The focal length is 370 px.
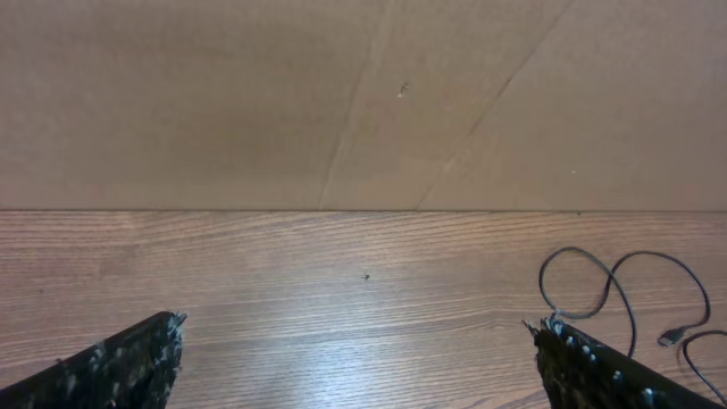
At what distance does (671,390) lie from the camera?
61mm

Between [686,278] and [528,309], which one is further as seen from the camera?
[686,278]

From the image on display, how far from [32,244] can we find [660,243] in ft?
3.048

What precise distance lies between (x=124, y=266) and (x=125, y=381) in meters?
0.419

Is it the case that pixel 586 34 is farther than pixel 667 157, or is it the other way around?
pixel 667 157

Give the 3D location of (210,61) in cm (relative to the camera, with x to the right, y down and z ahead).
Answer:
(-12.1, -11.2, 28.7)

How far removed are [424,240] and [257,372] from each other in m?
0.277

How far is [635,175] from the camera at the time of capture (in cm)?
54.4

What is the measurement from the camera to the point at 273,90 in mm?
320

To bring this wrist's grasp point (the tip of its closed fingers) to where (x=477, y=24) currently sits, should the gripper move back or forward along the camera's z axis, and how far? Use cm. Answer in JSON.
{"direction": "forward", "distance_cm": 19.1}

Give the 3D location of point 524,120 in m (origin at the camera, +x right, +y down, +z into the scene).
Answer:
(0.173, -0.092, 0.399)

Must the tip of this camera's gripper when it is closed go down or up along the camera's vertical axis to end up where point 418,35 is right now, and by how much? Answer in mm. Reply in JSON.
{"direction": "up", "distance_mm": 167}

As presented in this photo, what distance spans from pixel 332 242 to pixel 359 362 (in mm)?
155

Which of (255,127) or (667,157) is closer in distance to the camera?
(255,127)

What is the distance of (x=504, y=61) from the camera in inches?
12.72

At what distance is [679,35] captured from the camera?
31.8 cm

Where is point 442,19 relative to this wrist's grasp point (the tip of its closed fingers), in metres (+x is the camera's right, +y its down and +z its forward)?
(0.060, -0.175, 0.184)

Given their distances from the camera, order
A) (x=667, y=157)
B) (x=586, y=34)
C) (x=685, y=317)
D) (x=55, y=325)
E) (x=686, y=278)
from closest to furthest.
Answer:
(x=586, y=34), (x=55, y=325), (x=667, y=157), (x=685, y=317), (x=686, y=278)

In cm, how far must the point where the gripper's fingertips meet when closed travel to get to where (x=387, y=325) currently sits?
38.9

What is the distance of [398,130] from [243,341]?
29.2 cm

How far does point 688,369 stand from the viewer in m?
0.538

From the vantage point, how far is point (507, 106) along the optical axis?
37.5 cm

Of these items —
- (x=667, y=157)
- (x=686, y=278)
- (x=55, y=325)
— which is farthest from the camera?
(x=686, y=278)

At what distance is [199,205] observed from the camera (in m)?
0.465

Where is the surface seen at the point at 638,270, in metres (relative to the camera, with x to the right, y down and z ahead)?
(0.454, 0.109, 0.604)

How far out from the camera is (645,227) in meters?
0.655

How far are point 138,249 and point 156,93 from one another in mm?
217
